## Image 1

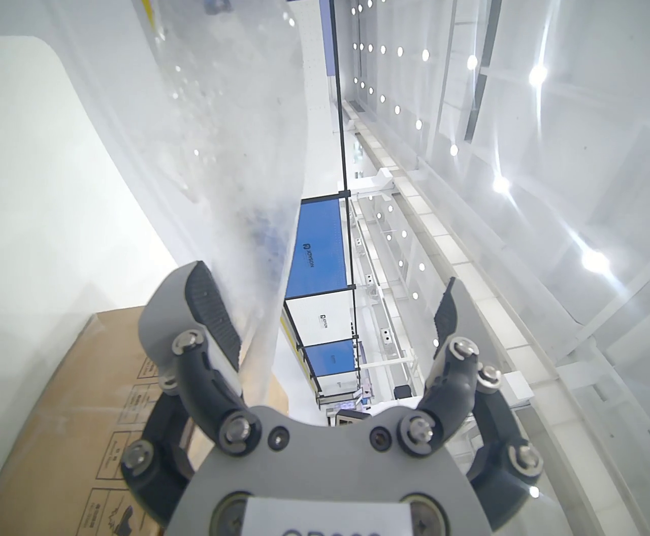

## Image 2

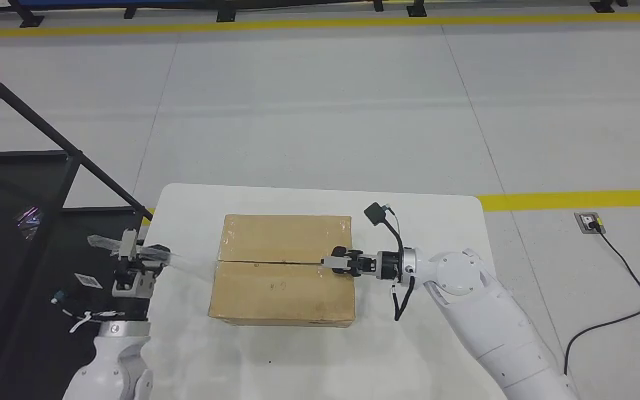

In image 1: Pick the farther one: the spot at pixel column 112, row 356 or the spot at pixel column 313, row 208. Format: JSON {"result": "spot at pixel column 313, row 208"}
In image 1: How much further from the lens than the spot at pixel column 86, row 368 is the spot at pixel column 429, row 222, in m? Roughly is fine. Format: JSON {"result_m": 6.6}
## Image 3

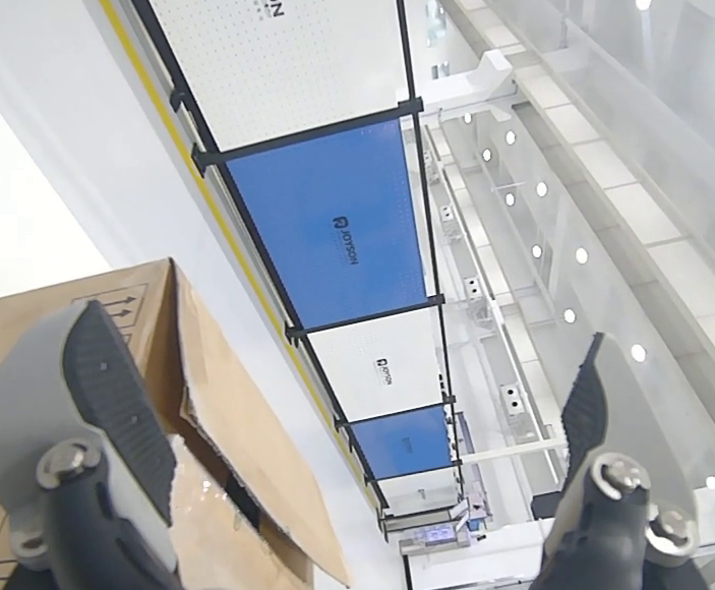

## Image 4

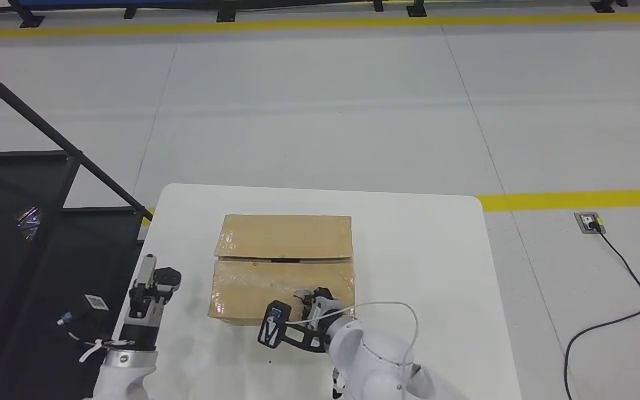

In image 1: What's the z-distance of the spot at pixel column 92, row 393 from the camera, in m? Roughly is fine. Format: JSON {"result_m": 0.2}
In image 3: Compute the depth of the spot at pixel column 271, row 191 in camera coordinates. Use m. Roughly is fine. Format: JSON {"result_m": 2.7}
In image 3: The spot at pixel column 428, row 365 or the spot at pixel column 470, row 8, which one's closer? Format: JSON {"result": "spot at pixel column 428, row 365"}
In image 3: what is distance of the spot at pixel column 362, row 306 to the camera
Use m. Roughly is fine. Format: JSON {"result_m": 3.3}
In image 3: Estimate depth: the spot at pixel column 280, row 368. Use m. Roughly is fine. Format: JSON {"result_m": 3.1}
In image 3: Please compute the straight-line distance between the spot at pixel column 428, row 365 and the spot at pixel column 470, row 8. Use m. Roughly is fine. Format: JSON {"result_m": 6.5}
